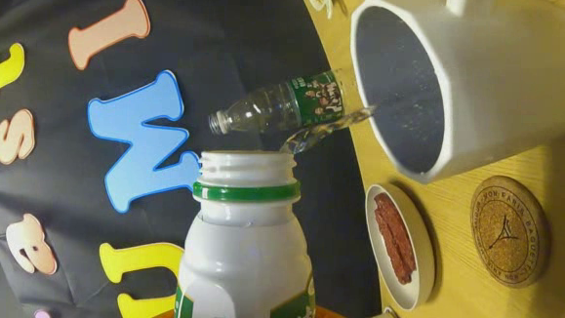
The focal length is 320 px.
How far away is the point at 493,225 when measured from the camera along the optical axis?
0.655ft

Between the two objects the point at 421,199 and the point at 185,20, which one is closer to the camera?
the point at 421,199

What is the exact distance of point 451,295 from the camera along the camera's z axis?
0.967 feet

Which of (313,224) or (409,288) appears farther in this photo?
(313,224)

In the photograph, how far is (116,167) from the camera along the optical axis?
736 mm

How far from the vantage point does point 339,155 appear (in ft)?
2.394

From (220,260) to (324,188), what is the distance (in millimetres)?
650

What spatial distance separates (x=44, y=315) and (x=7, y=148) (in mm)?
669

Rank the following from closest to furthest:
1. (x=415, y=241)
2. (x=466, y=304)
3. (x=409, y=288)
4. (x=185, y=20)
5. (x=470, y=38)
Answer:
1. (x=470, y=38)
2. (x=466, y=304)
3. (x=415, y=241)
4. (x=409, y=288)
5. (x=185, y=20)

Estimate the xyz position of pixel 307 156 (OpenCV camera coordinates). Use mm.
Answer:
(58, -7, 729)

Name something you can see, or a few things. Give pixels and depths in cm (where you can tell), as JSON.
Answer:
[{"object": "white plastic juice bottle", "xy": [240, 307], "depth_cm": 8.9}, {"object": "round cork coaster", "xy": [510, 230], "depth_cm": 17.6}, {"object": "white cup", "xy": [475, 82], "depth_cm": 8.1}, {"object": "small clear water bottle", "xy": [289, 103]}]

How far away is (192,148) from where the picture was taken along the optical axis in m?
0.735

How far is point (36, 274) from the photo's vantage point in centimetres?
74.1

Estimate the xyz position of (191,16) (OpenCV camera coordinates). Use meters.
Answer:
(-0.221, -0.427, 0.725)

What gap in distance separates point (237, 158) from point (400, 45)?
87 millimetres

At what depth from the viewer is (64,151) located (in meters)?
0.734

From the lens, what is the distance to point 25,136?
73.0 centimetres

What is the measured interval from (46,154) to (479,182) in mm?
972
